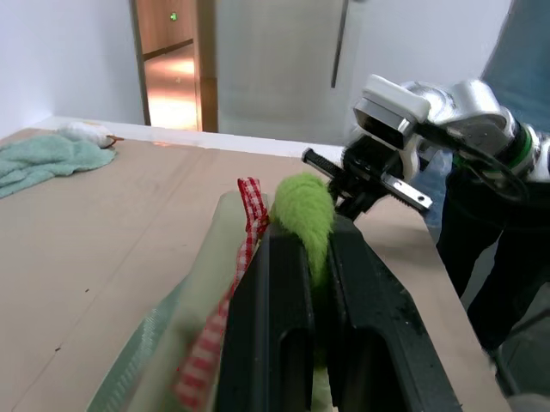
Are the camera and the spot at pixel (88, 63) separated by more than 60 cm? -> yes
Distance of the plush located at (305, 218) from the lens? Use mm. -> 76 mm
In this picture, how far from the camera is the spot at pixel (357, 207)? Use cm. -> 27.8 cm
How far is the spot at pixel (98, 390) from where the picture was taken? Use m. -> 0.253 m
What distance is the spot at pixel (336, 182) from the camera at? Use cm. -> 28.6 cm
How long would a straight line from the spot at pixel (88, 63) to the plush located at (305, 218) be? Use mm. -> 1008 mm
